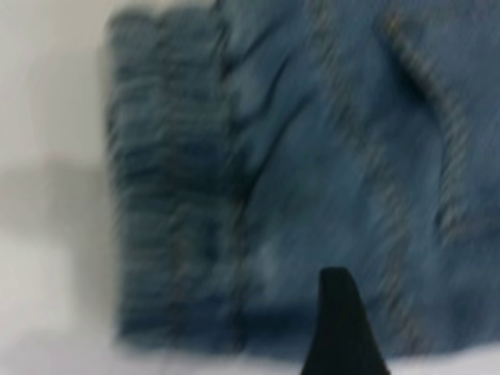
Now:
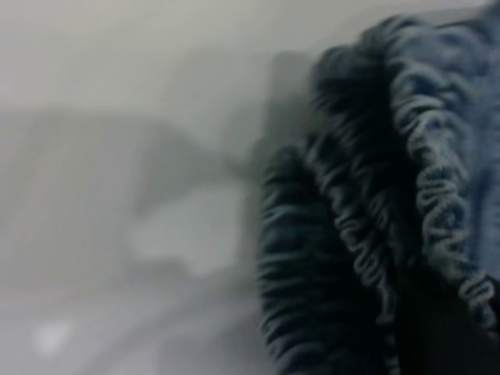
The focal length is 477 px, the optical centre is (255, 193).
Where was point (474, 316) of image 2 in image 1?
on the gripper
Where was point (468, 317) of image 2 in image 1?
on the gripper
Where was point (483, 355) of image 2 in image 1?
on the gripper
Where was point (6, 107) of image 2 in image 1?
out of view
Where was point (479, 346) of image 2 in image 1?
on the gripper
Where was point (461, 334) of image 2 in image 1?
on the gripper
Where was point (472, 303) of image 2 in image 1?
on the gripper
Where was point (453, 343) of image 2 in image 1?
on the gripper
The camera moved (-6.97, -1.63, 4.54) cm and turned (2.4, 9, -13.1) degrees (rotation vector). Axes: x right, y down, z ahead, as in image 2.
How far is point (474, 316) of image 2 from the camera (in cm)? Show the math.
Same point in image 1: it moves with the camera, so can't triangulate
Depth: about 9.8 cm
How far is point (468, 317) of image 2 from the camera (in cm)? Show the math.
Same point in image 1: it moves with the camera, so can't triangulate
Depth: about 9.9 cm
